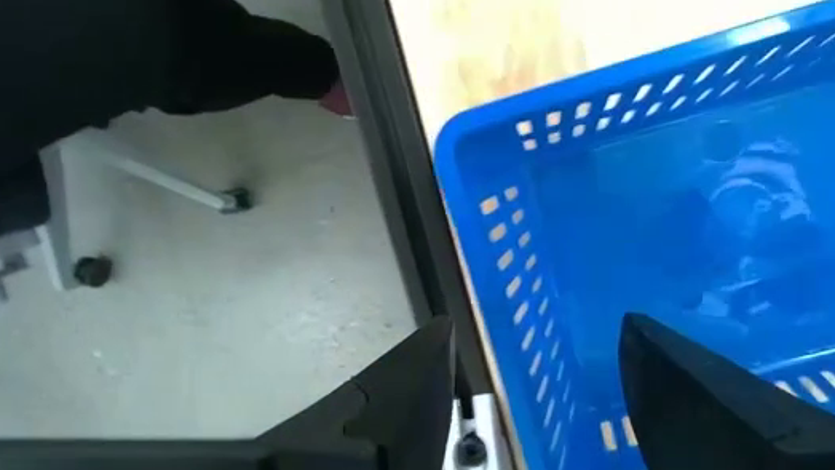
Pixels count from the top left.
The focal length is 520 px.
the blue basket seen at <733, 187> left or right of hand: right
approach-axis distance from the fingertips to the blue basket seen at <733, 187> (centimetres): 6.4
